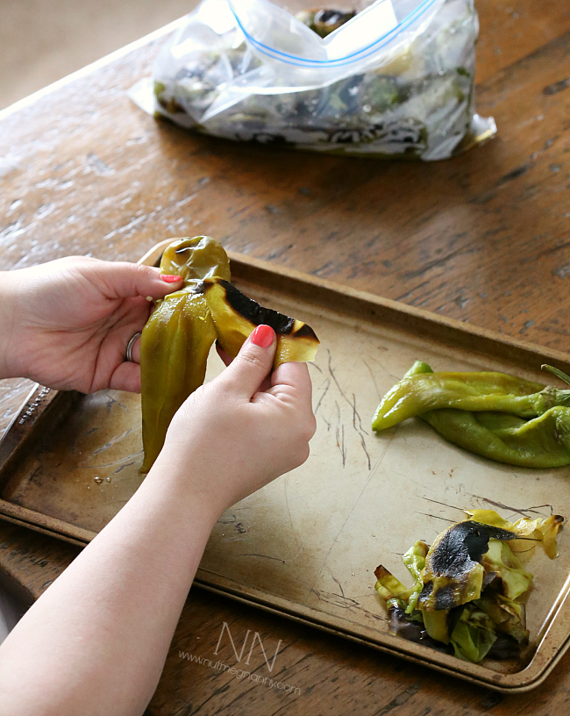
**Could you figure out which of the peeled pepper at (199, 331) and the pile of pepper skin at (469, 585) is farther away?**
The peeled pepper

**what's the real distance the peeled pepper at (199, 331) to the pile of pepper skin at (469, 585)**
Approximately 25.3 centimetres

